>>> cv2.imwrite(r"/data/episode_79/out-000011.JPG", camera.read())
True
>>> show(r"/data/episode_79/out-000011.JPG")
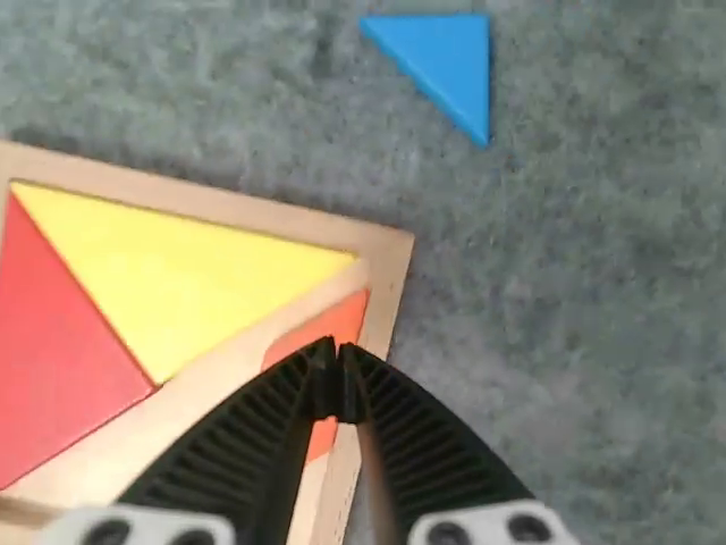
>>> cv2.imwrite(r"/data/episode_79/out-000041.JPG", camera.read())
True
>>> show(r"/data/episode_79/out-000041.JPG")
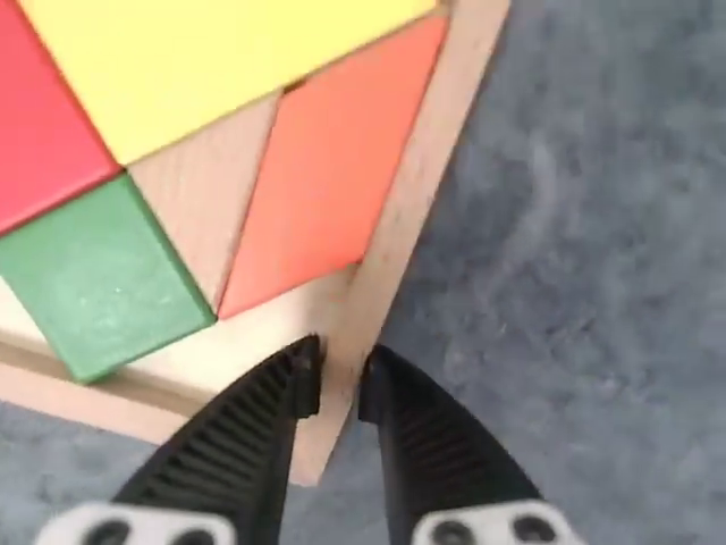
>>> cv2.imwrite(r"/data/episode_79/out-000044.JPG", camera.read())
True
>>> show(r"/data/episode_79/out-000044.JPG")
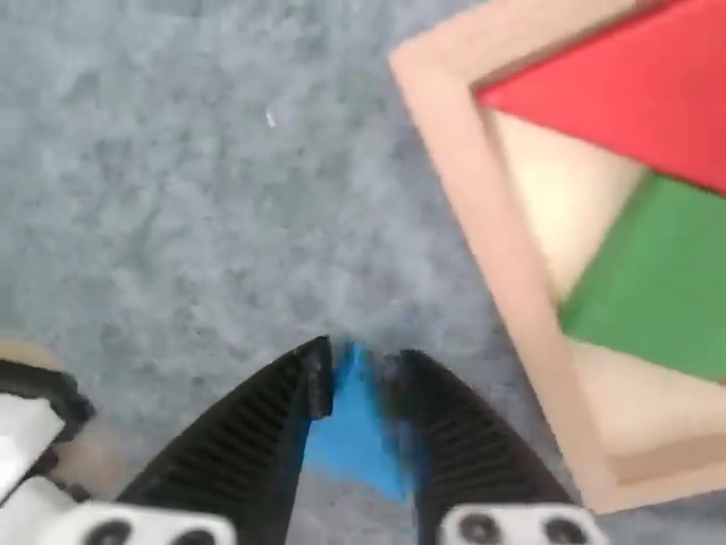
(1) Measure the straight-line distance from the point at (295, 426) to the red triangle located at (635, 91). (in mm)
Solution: 84
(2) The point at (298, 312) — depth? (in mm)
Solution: 116
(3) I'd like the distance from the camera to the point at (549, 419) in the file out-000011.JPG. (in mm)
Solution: 160
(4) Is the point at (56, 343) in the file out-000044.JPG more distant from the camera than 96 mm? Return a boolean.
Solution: True
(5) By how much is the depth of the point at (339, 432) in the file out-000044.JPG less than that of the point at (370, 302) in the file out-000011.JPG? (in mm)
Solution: 23
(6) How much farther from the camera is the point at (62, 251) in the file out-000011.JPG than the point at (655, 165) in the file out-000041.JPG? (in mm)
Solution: 29
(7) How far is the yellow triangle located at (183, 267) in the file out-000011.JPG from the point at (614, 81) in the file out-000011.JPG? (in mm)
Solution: 134
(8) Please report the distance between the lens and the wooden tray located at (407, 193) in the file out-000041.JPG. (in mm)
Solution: 109
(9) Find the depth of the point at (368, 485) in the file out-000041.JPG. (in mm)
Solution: 133
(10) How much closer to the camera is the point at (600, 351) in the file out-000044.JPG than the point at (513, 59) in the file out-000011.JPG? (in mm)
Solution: 35
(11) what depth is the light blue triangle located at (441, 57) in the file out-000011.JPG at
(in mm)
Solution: 138
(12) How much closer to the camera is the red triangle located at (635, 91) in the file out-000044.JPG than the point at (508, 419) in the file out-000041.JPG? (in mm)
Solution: 49
